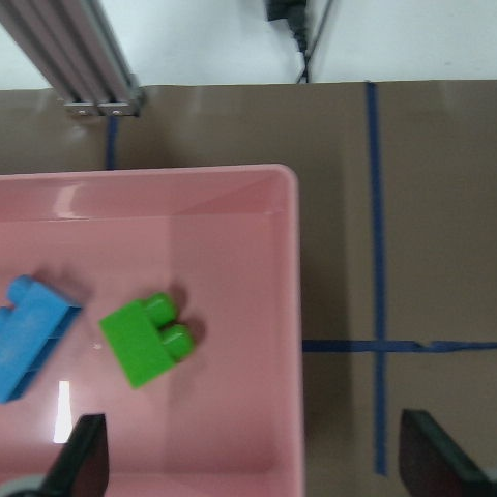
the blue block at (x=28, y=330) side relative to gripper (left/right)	Left.
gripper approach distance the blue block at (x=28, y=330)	22.9 centimeters.
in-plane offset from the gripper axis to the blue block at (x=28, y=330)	Left by 16.5 centimeters, then down by 3.5 centimeters.
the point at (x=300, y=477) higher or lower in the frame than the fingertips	Lower.
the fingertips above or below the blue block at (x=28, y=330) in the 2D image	Below.
